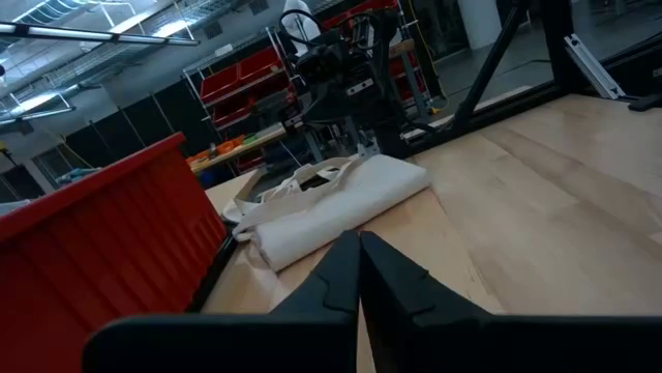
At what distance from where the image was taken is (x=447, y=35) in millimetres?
5051

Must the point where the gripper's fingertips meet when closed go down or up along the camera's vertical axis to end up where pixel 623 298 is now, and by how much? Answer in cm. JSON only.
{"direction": "down", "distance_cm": 6.7}

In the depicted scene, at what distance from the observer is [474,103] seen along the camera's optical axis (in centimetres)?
70.7

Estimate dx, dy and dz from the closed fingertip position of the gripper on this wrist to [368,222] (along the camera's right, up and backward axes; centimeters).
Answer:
(4.7, -3.3, -43.7)

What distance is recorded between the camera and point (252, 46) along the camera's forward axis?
445.0 cm

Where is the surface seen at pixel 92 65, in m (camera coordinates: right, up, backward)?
(-3.357, 1.726, -4.607)

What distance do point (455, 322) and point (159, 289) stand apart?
0.44 m

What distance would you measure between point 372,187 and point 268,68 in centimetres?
381.5

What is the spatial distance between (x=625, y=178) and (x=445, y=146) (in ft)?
1.16

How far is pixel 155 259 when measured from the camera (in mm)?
418

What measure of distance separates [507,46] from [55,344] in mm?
828

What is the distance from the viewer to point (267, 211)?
0.64 meters

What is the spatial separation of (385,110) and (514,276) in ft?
1.44

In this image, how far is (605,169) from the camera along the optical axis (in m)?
0.41

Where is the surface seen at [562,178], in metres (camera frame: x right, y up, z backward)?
(0.300, 0.015, -0.435)

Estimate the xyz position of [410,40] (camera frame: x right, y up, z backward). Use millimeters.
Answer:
(584, 1137, -2547)

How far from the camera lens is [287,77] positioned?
400.0 cm

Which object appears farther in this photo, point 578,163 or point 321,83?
point 321,83

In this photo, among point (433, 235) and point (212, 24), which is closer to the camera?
point (433, 235)

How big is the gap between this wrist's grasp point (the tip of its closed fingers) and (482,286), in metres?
0.27

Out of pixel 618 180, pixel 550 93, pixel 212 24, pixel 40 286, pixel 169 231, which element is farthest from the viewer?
pixel 212 24

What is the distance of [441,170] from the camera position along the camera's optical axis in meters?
0.61

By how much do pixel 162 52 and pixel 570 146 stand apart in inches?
211.01

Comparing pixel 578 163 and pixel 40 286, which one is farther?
pixel 578 163

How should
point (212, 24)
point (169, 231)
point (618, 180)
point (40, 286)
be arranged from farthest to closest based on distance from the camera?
point (212, 24) > point (169, 231) > point (618, 180) > point (40, 286)

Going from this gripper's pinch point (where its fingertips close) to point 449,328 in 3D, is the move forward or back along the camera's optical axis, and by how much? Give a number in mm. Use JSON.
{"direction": "back", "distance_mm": 63}

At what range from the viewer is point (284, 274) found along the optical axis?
1.670ft
